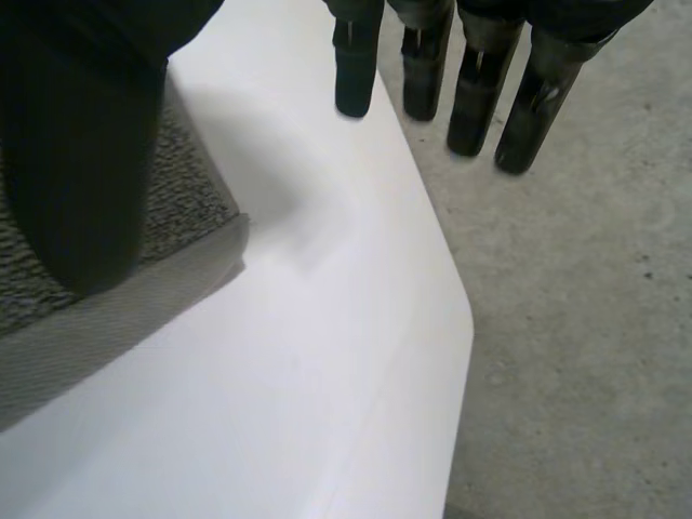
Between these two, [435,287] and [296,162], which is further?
[435,287]

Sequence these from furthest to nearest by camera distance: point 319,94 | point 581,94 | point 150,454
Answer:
point 581,94 > point 319,94 > point 150,454

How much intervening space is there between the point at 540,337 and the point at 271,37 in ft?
1.628

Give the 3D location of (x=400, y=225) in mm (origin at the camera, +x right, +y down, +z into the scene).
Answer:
(56, -29, 411)

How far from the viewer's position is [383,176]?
0.403 meters

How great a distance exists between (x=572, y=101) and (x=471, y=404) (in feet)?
1.458

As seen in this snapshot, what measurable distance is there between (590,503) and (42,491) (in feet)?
2.525

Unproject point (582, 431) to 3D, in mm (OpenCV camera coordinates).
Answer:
(341, 250, 599)

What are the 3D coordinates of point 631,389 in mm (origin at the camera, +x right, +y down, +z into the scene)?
(378, 175, 551)

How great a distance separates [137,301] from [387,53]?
45.7 cm

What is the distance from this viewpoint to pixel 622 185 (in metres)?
0.470

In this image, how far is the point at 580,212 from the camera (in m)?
0.496

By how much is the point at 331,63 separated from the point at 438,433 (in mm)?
334

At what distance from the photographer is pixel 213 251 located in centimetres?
17.8

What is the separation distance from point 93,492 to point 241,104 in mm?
189

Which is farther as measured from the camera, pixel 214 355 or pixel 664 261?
pixel 664 261

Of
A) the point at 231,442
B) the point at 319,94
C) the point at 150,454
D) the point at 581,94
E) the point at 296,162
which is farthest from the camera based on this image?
the point at 581,94

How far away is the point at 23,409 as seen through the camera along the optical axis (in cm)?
10.8

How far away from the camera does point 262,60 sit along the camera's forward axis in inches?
10.60

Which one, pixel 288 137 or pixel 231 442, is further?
pixel 288 137

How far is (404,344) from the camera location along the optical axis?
0.340 metres

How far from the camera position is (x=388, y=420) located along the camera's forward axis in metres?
0.285

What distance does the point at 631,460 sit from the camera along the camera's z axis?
58.7cm
